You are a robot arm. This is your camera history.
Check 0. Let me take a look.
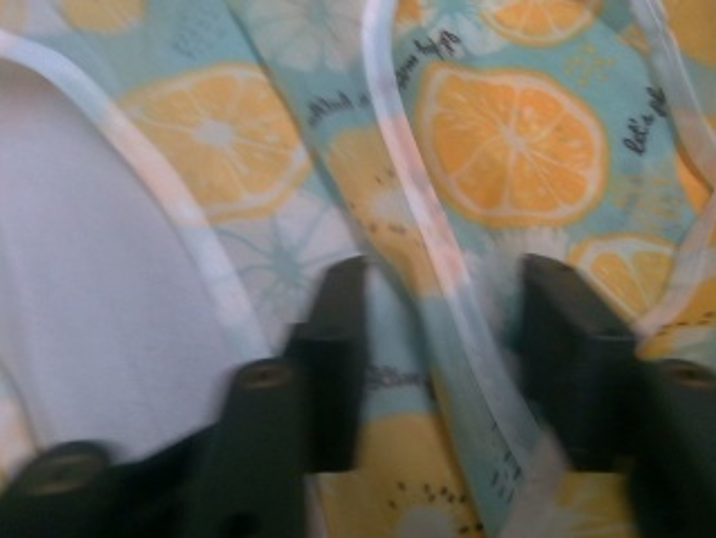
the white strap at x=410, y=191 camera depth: 3.9 inches
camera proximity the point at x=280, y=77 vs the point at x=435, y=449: the point at x=435, y=449
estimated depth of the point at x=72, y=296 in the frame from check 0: 3.9 inches
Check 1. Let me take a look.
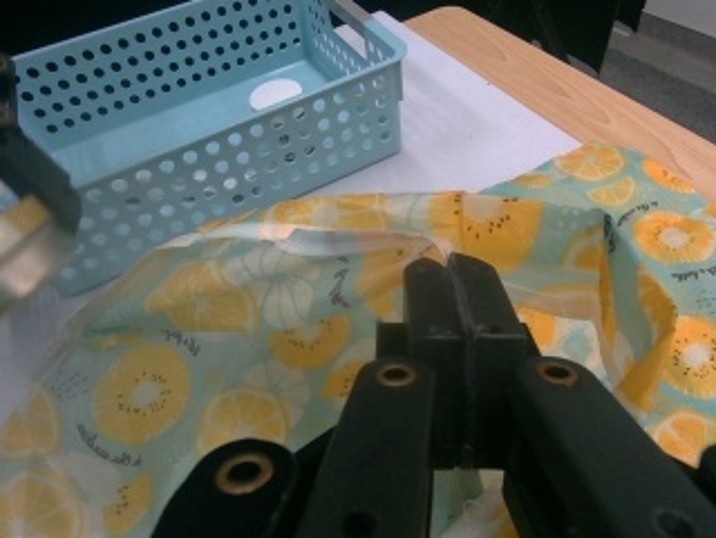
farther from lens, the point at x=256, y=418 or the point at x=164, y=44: the point at x=164, y=44
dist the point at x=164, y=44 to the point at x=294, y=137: 8.0 inches
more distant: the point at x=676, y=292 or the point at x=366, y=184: the point at x=366, y=184
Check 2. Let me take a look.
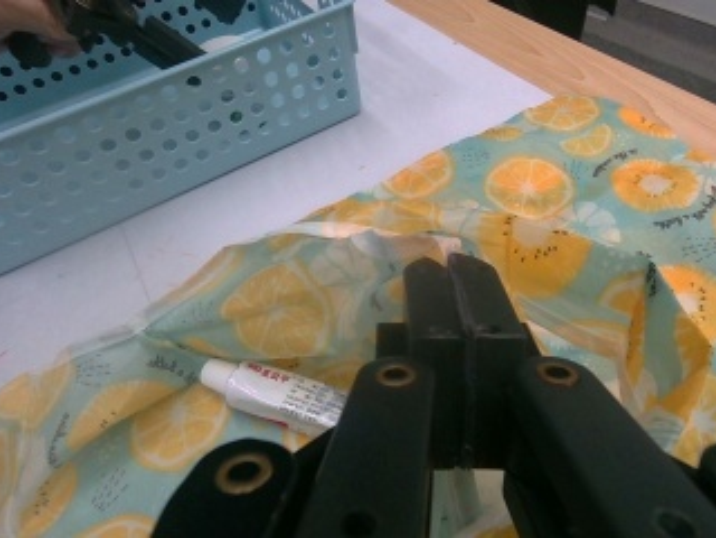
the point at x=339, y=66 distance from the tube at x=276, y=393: 8.7 inches
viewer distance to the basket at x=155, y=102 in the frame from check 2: 11.3 inches
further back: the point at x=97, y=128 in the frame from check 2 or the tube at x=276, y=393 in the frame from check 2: the point at x=97, y=128 in the frame from check 2
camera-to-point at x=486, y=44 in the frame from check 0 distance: 4.7 inches
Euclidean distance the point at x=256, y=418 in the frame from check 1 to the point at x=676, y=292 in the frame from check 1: 9.5 inches
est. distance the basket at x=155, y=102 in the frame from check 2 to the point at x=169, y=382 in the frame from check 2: 6.3 inches
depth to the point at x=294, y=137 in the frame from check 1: 13.1 inches
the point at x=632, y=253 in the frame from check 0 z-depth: 4.0 inches
